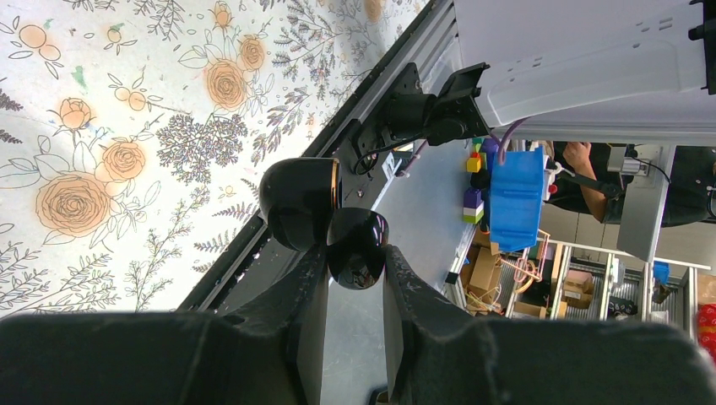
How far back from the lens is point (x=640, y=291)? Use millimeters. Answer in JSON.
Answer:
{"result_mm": 3571}
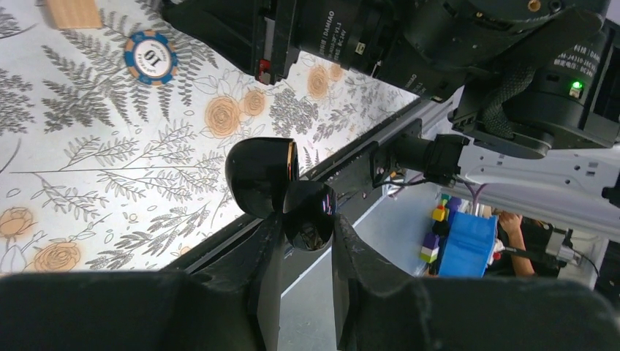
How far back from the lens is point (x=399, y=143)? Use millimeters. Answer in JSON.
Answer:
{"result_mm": 597}
